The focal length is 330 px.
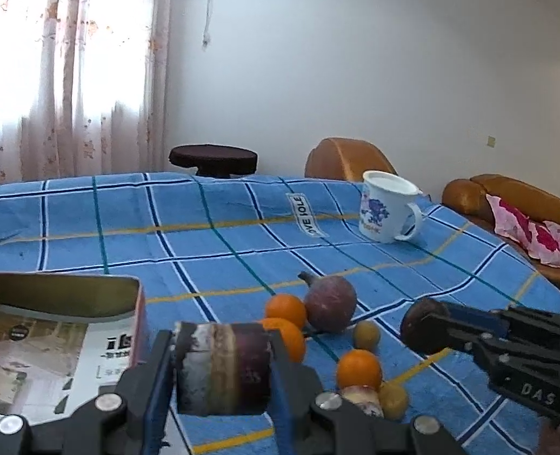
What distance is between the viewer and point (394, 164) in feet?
8.589

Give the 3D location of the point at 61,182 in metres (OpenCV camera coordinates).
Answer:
(-0.310, -0.072, 0.398)

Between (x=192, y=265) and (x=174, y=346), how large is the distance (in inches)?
10.64

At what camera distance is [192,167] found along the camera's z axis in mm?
2272

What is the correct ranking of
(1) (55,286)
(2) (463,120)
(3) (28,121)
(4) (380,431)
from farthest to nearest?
(2) (463,120) → (3) (28,121) → (1) (55,286) → (4) (380,431)

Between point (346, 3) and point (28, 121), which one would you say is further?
point (346, 3)

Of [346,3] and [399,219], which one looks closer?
[399,219]

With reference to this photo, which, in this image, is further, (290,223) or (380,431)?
(290,223)

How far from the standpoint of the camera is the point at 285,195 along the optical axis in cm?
53.6

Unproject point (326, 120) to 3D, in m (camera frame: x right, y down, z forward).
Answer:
(0.391, -0.847, 2.520)

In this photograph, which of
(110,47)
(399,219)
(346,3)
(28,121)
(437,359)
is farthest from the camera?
(346,3)

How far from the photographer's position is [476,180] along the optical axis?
246.5 centimetres

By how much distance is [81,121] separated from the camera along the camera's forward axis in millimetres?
1413

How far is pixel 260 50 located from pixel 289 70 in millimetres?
273

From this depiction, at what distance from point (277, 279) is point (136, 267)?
0.514 ft

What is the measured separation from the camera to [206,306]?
29.1 centimetres

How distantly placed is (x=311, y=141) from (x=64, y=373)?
2560 mm

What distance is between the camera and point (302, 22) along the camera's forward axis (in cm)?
224.7

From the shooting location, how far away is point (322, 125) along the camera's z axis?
2.536 meters

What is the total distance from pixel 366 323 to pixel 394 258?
0.229 m

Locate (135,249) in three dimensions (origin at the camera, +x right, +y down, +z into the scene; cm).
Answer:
(-17.2, 2.6, 36.9)

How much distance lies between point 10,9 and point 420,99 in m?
2.748

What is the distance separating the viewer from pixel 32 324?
0.210m
